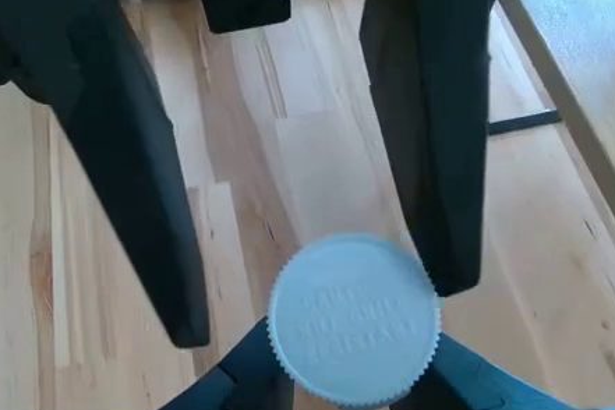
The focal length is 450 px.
> What would you say the width of the blue bottle is? [mm]
27 mm.
